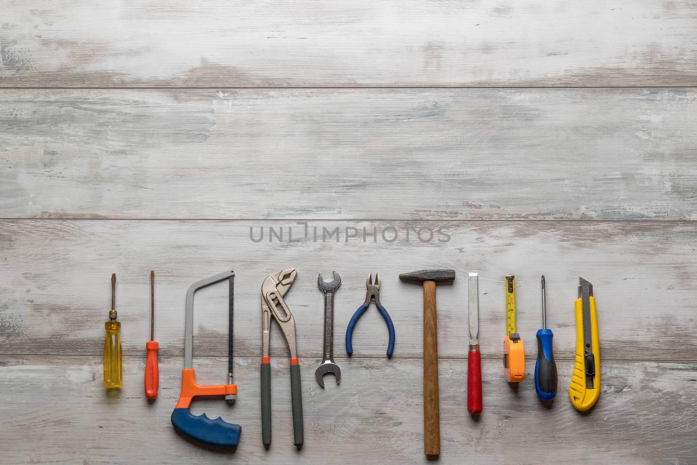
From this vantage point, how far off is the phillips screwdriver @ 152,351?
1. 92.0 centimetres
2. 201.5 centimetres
1. 92.0 centimetres
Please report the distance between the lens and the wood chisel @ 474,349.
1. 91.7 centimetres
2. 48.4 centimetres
1. 91.7 centimetres
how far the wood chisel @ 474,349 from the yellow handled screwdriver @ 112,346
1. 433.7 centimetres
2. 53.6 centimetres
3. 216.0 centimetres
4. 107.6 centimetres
2. 53.6 centimetres
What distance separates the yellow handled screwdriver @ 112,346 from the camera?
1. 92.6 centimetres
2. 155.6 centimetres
1. 92.6 centimetres
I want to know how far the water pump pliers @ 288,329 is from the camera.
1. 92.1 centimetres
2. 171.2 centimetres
1. 92.1 centimetres
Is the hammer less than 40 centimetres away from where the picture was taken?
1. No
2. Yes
1. No
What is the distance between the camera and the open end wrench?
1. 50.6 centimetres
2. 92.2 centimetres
2. 92.2 centimetres
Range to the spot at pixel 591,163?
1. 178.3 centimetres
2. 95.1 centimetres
2. 95.1 centimetres
